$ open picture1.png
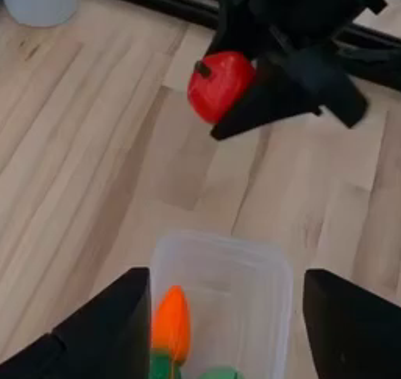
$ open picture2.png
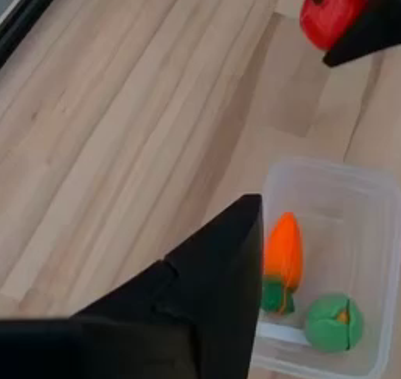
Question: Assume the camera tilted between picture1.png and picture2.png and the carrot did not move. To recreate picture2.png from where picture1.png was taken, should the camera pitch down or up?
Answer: Down.

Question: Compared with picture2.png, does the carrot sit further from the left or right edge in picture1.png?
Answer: Right.

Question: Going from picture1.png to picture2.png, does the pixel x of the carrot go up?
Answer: Yes.

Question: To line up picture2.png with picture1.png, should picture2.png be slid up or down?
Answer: Down.

